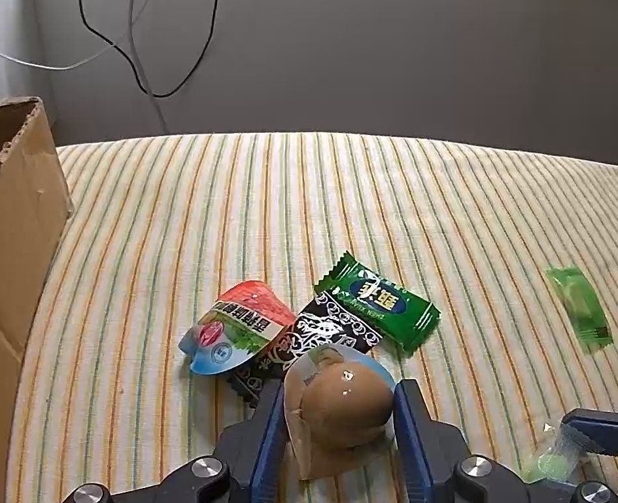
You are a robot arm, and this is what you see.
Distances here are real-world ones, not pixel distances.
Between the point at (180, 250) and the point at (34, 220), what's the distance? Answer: 6.9 centimetres.
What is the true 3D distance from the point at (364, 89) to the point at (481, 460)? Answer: 57.0 centimetres.
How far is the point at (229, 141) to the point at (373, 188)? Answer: 9.2 centimetres.
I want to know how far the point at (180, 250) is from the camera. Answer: 17.2 centimetres.
